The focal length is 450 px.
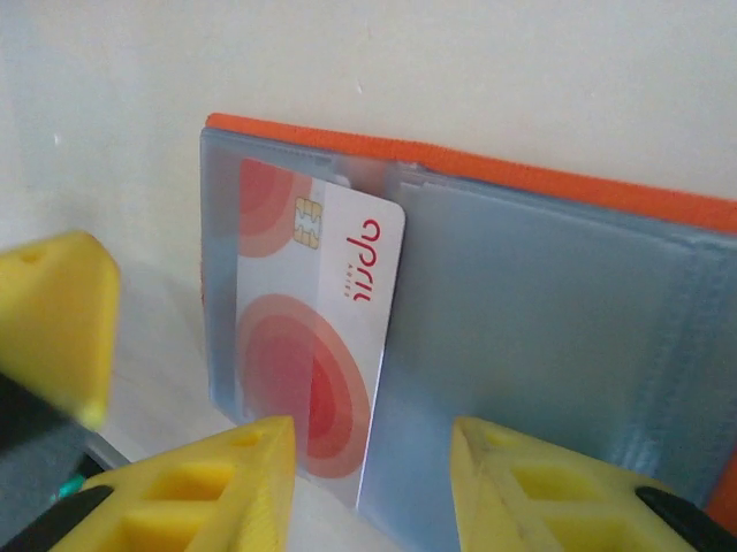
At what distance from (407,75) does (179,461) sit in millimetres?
88

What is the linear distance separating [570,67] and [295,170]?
6.7 cm

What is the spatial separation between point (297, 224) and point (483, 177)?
0.05 metres

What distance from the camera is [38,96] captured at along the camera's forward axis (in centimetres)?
20.1

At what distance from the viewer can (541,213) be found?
0.275ft

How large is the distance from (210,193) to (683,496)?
141 millimetres

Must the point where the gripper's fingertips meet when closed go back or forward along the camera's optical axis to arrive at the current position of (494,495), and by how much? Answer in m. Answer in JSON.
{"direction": "back", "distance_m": 0.029}

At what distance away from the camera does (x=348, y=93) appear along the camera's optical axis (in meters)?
0.11

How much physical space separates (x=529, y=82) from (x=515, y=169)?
0.02m

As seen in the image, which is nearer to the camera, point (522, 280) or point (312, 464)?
point (522, 280)

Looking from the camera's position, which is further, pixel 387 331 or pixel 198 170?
pixel 198 170

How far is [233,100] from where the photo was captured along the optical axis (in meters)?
0.13

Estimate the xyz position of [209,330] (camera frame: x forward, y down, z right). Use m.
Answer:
(0.160, 0.019, -0.056)

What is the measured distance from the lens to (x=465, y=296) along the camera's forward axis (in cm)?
9.6

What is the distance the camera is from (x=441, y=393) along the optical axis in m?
0.11

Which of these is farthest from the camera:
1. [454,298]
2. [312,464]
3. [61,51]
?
[61,51]

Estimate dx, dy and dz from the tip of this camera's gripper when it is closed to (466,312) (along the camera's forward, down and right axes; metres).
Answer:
(0.003, -0.026, 0.020)

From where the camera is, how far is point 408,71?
98 millimetres

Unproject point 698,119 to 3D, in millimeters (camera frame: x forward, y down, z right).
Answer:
(72, -25, 53)

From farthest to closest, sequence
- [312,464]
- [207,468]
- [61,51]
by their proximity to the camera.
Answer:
[61,51] → [312,464] → [207,468]

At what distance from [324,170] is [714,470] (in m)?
0.10

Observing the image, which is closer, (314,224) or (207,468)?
(207,468)

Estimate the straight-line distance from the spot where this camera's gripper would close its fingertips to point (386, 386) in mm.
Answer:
22

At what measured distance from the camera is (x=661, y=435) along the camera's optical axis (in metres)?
0.08

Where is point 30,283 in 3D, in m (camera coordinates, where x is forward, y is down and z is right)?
(0.084, 0.001, -0.063)

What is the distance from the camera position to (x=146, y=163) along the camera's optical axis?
0.17 metres

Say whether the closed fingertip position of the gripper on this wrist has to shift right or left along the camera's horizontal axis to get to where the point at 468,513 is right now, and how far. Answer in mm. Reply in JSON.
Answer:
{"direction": "right", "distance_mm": 17}
